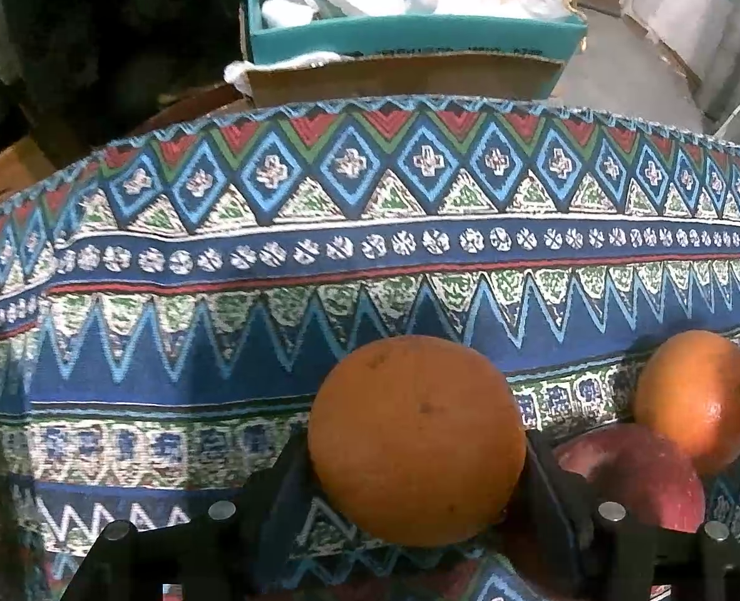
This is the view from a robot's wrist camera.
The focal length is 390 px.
(1) How far would I have to move to get from the red apple at column 637, row 483 to the spot at column 417, row 264 in a straight line? Reply in plain English.
Solution: Around 122 mm.
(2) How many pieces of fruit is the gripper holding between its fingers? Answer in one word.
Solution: One
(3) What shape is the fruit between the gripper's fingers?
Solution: Round, like a ball
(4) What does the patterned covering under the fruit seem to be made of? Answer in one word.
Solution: Fabric
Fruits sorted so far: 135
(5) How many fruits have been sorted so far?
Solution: So far, 135 fruits have been sorted.
(6) How far is the surface at column 503, row 139 from me, looking through this camera? Reply in plain English.
Solution: Estimated at 176 mm.
(7) If I'm looking through this camera, how far away is the spot at column 417, row 264? Reply in plain English.
Solution: Somewhere near 165 mm.
